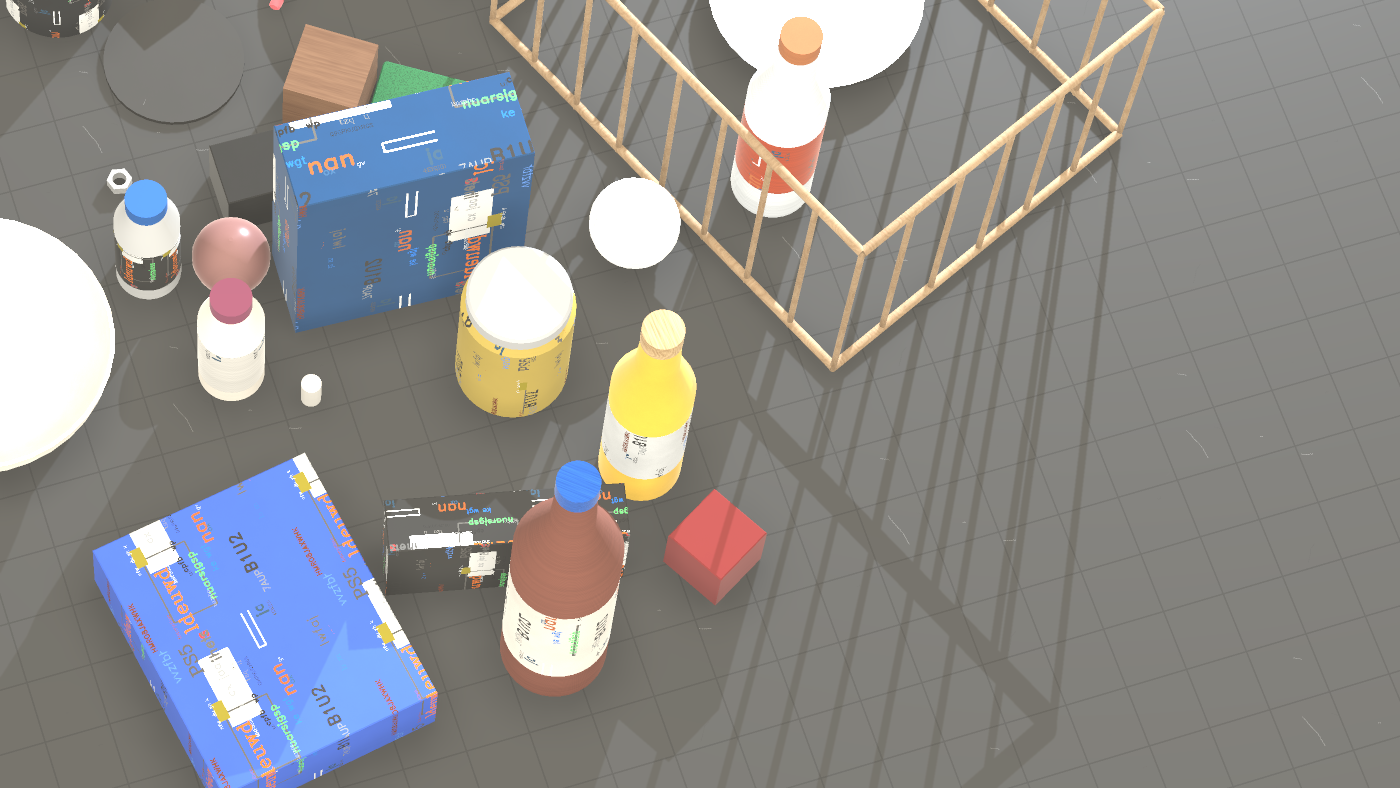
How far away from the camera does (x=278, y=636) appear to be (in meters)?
3.566

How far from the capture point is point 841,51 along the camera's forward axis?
12.620 ft

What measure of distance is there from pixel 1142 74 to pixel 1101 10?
58 millimetres

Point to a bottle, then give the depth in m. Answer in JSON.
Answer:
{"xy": [147, 241], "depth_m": 3.643}

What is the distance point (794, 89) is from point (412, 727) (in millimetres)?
524

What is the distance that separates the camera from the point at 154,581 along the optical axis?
140.73 inches

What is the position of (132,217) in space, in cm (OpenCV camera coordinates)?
(-40.1, -12.5, 362.6)

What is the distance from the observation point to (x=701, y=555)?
362.4 cm

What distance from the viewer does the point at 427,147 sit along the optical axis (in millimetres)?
3559

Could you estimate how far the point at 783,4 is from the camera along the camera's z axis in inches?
151.94

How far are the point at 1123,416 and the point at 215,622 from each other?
686 mm

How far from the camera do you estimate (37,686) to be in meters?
3.597

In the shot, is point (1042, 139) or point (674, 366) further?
point (1042, 139)

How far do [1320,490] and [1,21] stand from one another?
40.59 inches

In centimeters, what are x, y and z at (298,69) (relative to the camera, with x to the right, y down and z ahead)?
(-29.3, -23.7, 374.6)

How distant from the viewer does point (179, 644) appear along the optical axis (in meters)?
3.557

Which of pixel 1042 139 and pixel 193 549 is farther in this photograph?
pixel 1042 139

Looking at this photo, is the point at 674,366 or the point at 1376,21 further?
the point at 1376,21
